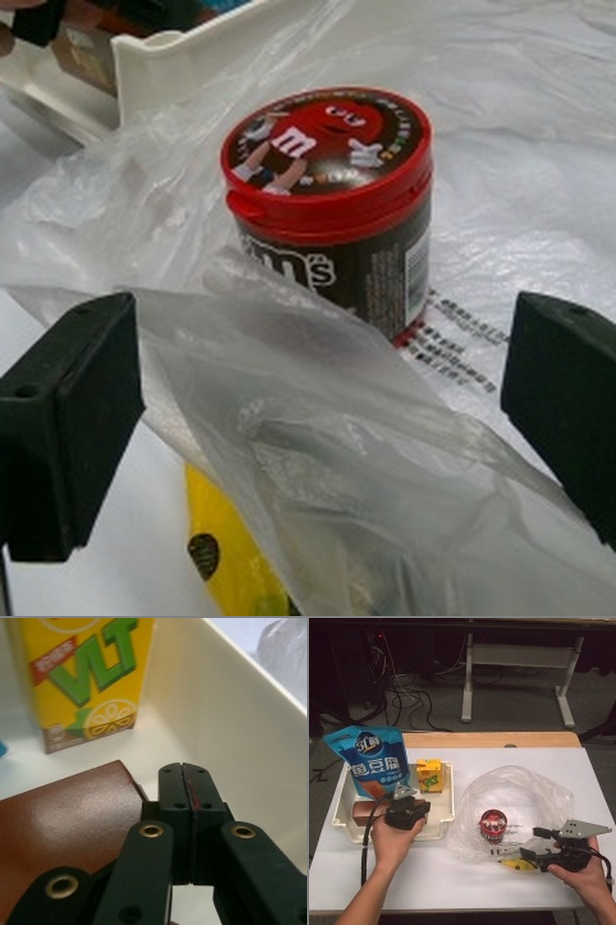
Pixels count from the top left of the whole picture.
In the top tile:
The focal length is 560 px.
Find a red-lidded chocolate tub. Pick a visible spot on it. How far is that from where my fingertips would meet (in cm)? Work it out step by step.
Where the fingertips would meet: pixel (317, 340), depth ≈ 11.2 cm
Red-lidded chocolate tub: pixel (327, 193), depth ≈ 15.0 cm
Ahead = object depth - fingertip depth = 15.0 - 11.2 = 3.8 cm
Right of the fingertips ≈ 0.6 cm
Down from the fingertips ≈ -3.7 cm
Distance = √(ahead² + right² + down²) = √(3.8² + 0.6² + (-3.7)²) = 5.3 cm
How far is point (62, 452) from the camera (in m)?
0.070
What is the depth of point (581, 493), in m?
0.082
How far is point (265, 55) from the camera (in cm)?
23.4
